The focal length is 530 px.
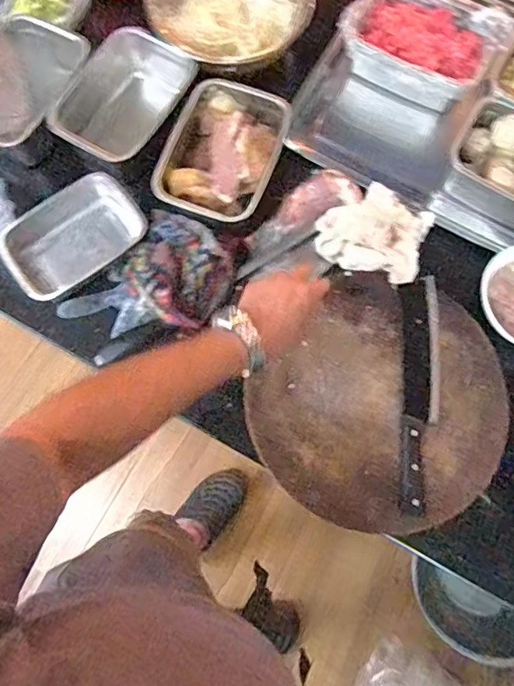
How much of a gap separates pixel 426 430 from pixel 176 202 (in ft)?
1.466

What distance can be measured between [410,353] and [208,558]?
84.3cm

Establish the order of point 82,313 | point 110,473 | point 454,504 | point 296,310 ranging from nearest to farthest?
point 296,310
point 454,504
point 82,313
point 110,473

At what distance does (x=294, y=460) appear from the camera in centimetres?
68.3

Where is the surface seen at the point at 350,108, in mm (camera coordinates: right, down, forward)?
(155, -388, 847)

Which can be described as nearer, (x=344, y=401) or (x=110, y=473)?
(x=344, y=401)

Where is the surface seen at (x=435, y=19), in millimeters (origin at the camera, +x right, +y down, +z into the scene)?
(276, -498, 777)

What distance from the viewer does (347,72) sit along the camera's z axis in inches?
33.07

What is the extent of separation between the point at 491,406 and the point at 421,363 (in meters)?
0.102

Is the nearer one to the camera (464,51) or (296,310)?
(296,310)

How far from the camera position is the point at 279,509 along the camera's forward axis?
133.4cm

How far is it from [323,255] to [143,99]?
0.413m

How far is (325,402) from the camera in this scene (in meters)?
0.691

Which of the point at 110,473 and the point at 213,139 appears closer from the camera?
the point at 213,139

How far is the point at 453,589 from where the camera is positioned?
1.247 m

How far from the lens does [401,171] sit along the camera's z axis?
82.5 centimetres

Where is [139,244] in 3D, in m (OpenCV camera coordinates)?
(-0.162, -0.138, 0.725)

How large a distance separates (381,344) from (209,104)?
0.422 meters

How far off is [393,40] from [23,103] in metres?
0.575

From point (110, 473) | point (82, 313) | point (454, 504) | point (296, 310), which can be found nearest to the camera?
point (296, 310)

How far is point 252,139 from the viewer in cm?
70.0

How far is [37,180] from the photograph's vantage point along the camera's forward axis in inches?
31.88

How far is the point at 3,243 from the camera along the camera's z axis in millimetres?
724
